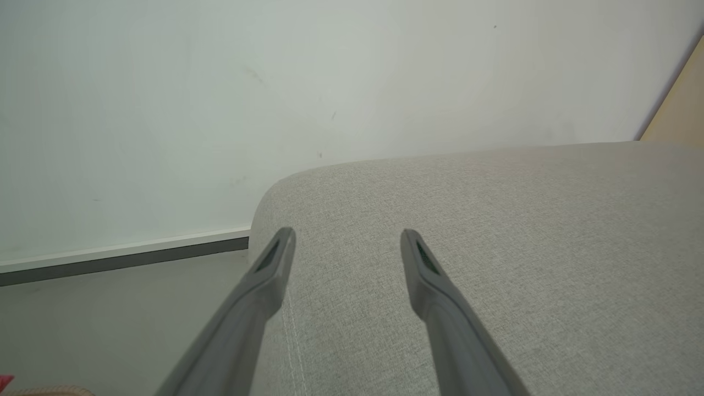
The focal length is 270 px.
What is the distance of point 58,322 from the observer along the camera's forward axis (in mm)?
517

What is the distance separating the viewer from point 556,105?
765mm

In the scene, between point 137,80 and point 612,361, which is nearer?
point 612,361

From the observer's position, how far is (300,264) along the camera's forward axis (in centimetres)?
25.5

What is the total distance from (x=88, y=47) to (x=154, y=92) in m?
0.107

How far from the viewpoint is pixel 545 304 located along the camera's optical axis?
0.195 meters

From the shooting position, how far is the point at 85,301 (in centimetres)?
56.2

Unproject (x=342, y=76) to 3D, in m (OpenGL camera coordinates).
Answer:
(-0.017, 0.299, -0.552)

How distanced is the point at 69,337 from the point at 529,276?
776 mm

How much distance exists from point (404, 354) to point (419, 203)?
0.170 metres

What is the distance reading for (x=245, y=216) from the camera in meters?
0.676

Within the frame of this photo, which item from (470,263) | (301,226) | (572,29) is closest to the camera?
(470,263)

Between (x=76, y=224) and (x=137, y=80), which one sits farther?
(x=76, y=224)

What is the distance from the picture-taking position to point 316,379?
179 mm

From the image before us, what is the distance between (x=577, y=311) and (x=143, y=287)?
0.775 meters

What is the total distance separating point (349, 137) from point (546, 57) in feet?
1.811

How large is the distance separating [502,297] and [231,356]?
0.663 ft

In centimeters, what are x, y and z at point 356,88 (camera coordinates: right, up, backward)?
(1.2, 28.4, -57.5)

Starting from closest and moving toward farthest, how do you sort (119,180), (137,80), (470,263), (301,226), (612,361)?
(612,361) < (470,263) < (301,226) < (137,80) < (119,180)

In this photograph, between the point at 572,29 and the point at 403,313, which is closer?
the point at 403,313

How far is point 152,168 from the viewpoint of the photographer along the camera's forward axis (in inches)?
21.30

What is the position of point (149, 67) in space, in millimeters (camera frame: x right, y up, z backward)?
(-345, 263, -444)

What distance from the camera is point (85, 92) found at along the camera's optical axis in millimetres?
434
